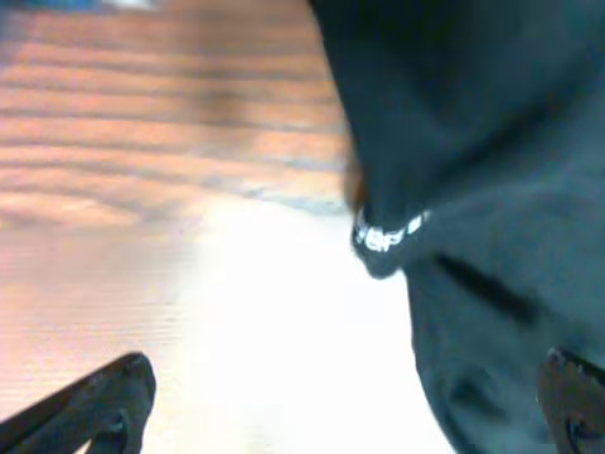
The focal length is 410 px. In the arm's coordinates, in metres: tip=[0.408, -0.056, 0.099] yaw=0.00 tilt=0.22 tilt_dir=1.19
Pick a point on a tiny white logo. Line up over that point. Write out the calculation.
Tiny white logo: pixel (390, 238)
Where the gripper would land: (327, 242)
Gap right in the image ~ 0.029 m
Gap up in the image ~ 0.003 m
Image right, in the arm's axes = (cos(yaw), sin(yaw)) = (cos(0.00), sin(0.00)) = (1.000, 0.000)
Image up, in the arm's axes = (-sin(yaw), cos(yaw)) = (0.000, 1.000)
Move = gap right * image right + gap up * image up = 0.029 * (1.000, 0.000) + 0.003 * (0.000, 1.000) = (0.029, 0.003) m
Target = tip + move = (0.408, -0.056) + (0.029, 0.003) = (0.437, -0.053) m
Length of the move = sqrt(0.029**2 + 0.003**2) = 0.029 m
Lined up already (within 0.02 m)? 0.029 >= 0.02, so no
